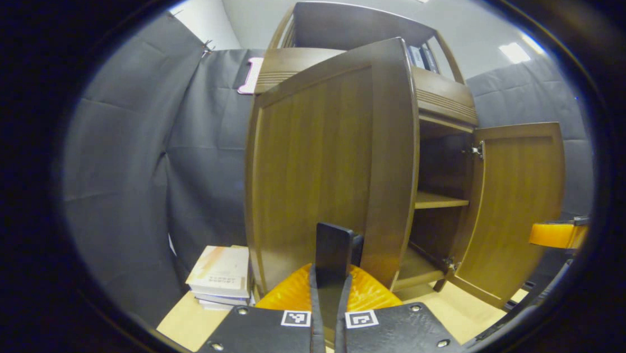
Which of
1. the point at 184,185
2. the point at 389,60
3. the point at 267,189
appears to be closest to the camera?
the point at 389,60

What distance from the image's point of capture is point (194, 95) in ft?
2.416

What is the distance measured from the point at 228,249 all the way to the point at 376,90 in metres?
0.696

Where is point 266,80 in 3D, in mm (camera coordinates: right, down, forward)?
(-101, -226, 316)

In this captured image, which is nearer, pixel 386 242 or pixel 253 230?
pixel 386 242

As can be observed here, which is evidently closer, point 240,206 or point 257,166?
point 257,166

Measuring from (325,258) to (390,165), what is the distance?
95mm

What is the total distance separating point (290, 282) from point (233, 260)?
52.6 centimetres

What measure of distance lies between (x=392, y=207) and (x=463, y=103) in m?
0.471

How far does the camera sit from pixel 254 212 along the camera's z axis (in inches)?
12.85

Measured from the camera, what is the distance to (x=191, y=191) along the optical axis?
0.731 m

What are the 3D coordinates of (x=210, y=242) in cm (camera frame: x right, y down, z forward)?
(-53.8, 38.1, 75.9)

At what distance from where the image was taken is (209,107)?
0.776m

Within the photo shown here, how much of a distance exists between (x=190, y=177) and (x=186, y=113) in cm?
38.7

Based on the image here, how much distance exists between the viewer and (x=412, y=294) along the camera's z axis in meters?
0.393

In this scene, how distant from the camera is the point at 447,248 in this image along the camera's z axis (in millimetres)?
407

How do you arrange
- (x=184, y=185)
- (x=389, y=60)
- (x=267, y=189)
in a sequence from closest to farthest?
(x=389, y=60) → (x=267, y=189) → (x=184, y=185)

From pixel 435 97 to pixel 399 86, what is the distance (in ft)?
1.099

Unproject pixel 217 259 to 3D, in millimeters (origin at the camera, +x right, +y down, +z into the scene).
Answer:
(-329, 312, 481)

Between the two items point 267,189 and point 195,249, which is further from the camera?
point 195,249

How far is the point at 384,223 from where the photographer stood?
0.132 m

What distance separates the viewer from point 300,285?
0.321ft

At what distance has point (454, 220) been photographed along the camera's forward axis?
402 mm
